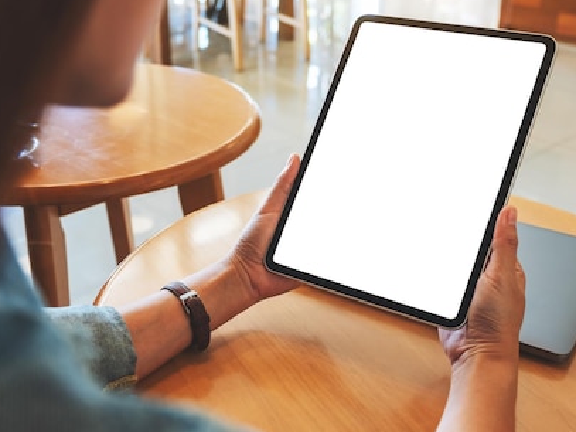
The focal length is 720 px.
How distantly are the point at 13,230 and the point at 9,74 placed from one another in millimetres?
1943

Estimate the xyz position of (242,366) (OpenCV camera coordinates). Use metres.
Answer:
(-0.04, 0.14, 0.68)

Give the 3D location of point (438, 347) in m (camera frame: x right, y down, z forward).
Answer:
(0.15, 0.13, 0.70)

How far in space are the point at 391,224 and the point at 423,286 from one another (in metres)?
0.07

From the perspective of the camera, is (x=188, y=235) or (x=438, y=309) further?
(x=188, y=235)

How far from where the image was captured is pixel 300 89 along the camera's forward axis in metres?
3.22

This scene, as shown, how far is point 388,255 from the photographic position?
0.69 metres

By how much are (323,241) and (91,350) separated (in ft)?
0.80

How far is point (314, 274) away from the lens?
0.73m

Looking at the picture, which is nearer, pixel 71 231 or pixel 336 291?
pixel 336 291

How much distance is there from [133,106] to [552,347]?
881mm

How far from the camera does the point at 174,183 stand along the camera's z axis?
3.54ft

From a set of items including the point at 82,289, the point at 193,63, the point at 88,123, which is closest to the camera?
the point at 88,123

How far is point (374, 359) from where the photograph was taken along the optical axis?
26.9 inches

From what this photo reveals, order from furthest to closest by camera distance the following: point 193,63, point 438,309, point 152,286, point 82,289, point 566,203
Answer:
point 193,63
point 566,203
point 82,289
point 152,286
point 438,309

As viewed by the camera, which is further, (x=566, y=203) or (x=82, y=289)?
(x=566, y=203)

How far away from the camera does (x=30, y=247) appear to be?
3.97ft

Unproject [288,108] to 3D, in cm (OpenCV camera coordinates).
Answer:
(0, -44, 299)

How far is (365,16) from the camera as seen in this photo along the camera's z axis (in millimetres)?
770

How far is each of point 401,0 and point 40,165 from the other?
13.7ft

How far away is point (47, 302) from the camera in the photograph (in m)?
1.27

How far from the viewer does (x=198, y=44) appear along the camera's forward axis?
13.0 ft

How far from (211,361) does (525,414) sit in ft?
0.93
